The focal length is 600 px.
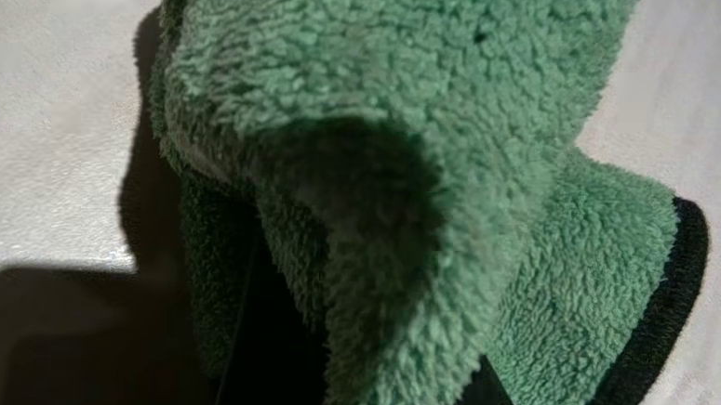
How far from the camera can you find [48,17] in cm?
12.2

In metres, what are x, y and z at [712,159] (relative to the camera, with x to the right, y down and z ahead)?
(0.102, -0.012, 0.187)

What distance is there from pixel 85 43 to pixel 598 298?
117 millimetres

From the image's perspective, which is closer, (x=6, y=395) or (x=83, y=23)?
(x=6, y=395)

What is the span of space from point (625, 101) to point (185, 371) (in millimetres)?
141

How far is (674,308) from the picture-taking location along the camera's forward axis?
0.404 feet

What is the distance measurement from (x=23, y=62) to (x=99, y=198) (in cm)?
3.2

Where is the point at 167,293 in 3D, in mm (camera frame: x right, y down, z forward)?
(-40, 19, 119)

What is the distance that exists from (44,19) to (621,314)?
5.18 inches

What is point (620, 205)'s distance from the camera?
0.123 m

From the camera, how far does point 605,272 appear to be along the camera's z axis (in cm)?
12.0

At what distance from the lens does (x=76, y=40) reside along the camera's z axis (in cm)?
12.3

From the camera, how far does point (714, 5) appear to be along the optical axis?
20.4 centimetres

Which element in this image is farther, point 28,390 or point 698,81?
point 698,81

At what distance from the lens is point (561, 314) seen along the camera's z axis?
120 millimetres

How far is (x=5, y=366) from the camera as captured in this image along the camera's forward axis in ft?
0.341

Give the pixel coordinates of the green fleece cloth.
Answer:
[401,80]

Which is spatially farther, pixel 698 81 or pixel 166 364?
pixel 698 81
